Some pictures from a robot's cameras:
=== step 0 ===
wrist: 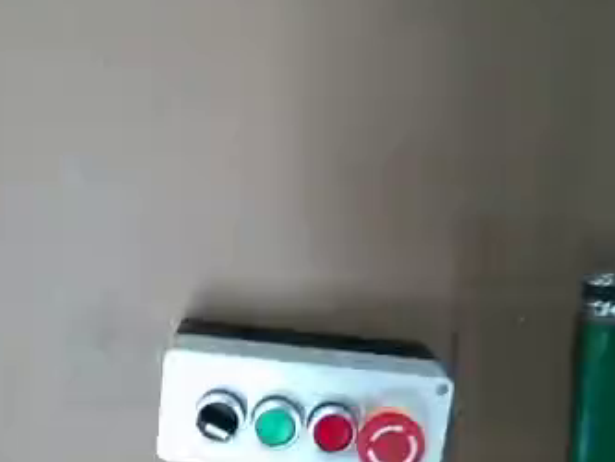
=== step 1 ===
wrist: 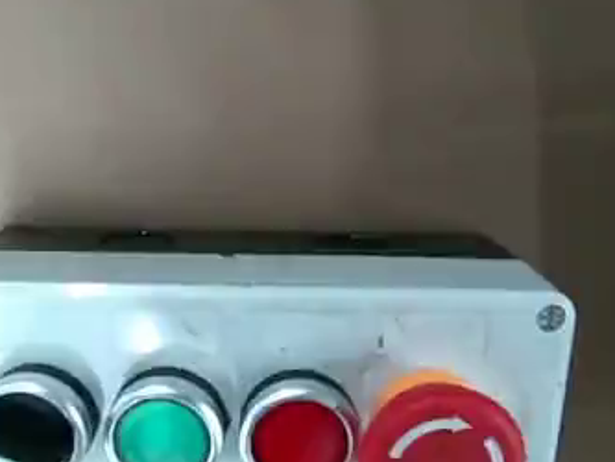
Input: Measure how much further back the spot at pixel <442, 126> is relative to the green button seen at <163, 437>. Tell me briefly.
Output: I'd say 6.6cm.
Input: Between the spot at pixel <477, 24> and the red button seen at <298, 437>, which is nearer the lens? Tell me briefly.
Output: The red button seen at <298, 437>.
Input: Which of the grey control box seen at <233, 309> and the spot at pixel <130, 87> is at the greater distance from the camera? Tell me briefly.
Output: The farther one is the spot at pixel <130, 87>.
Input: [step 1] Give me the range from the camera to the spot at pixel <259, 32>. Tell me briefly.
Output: 22.6cm from the camera.
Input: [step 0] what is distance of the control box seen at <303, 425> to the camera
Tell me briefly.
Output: The control box seen at <303, 425> sits about 41.2cm away.
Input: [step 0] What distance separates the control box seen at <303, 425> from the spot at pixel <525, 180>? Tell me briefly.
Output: Just about 21.1cm.
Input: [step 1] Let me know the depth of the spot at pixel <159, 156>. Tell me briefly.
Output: I'd say 23.2cm.
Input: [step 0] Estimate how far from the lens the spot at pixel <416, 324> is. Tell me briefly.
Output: 48.0cm or so.
